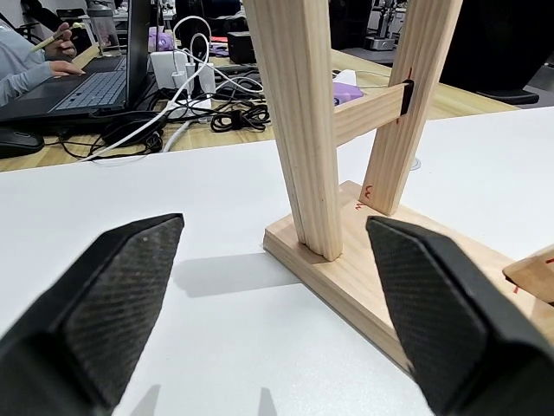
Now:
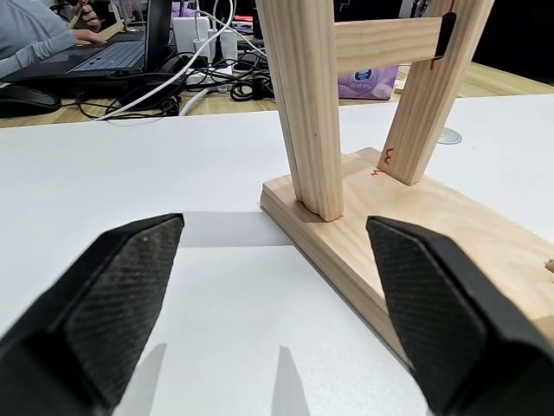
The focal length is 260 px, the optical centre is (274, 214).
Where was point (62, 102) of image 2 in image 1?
[45, 141]
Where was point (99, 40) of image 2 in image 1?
[76, 70]
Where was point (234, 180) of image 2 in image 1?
[220, 218]
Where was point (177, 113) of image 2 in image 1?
[160, 149]
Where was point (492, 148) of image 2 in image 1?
[448, 172]
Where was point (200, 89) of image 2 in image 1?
[181, 122]
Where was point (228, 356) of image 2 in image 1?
[225, 391]
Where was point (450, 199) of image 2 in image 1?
hidden
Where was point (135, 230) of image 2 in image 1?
on the gripper
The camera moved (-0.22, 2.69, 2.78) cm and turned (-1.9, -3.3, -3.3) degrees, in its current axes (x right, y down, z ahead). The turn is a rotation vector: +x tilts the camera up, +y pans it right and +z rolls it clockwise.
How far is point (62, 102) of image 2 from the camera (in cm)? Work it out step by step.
In image 1: (45, 141)
Lens distortion: small
Without the rotation = (45, 141) rotated by (1.9, 3.3, 3.3) degrees = (73, 123)
Disparity in y = 123 − 102 = 21 px
Pixels from centre = 123 − 214 = -91 px
Depth = (focal length × move down − pixels from centre × move ahead) ÷ disparity = (260 × 2.69 − (-91) × 2.78) ÷ 21 = (699.4 − (-252.98)) ÷ 21 = 952.38 ÷ 21 = 45.4 cm
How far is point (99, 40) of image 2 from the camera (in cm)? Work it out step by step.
In image 1: (76, 70)
Lens distortion: small
Without the rotation = (76, 70) rotated by (1.9, 3.3, 3.3) degrees = (104, 54)
Disparity in y = 54 − 40 = 14 px
Pixels from centre = 54 − 214 = -160 px
Depth = (focal length × move down − pixels from centre × move ahead) ÷ disparity = (260 × 2.69 − (-160) × 2.78) ÷ 14 = (699.4 − (-444.8)) ÷ 14 = 1144.2 ÷ 14 = 81.7 cm
